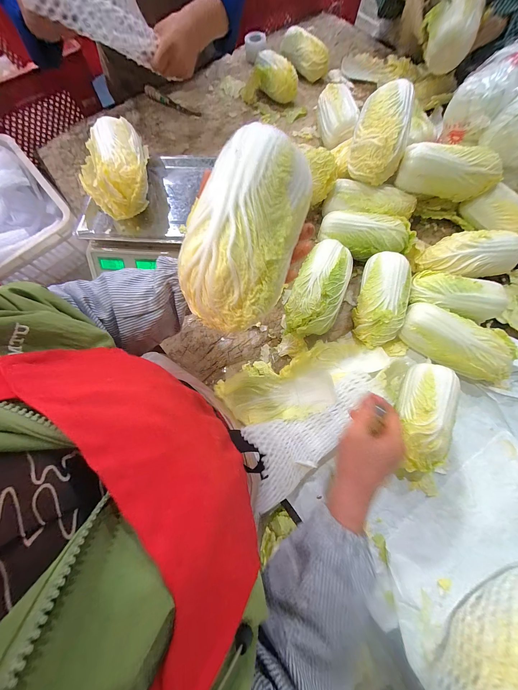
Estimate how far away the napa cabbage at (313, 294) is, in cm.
49.0
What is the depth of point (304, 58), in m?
0.70
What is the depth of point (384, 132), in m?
0.44
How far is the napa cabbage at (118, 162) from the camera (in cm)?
46.8
